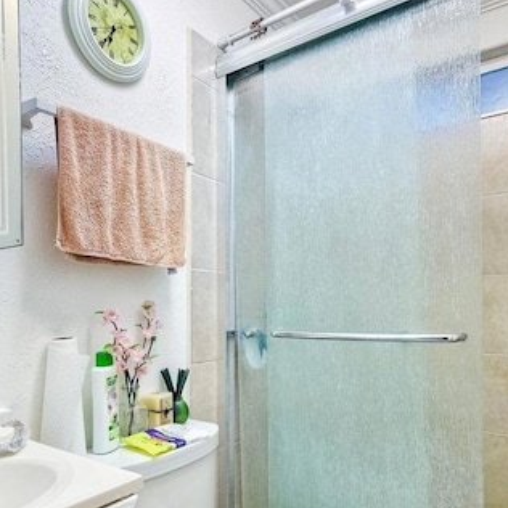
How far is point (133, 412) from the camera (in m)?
1.170
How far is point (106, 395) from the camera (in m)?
1.028
